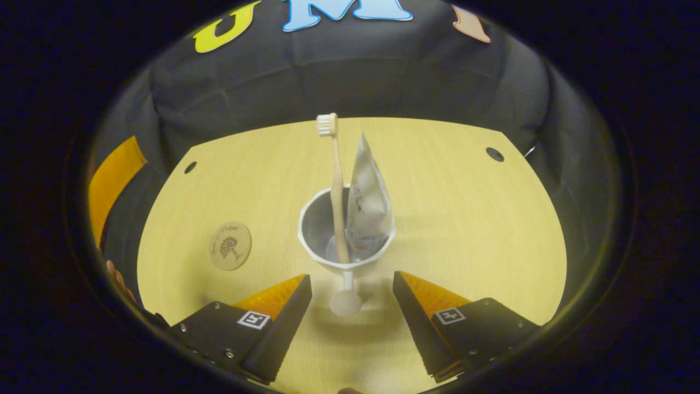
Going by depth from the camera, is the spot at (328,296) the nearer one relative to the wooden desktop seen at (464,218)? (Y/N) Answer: Y
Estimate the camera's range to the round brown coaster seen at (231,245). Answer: Estimated at 22.4 centimetres.
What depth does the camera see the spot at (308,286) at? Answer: Around 13.8 centimetres.
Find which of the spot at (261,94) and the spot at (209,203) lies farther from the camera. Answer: Probably the spot at (261,94).
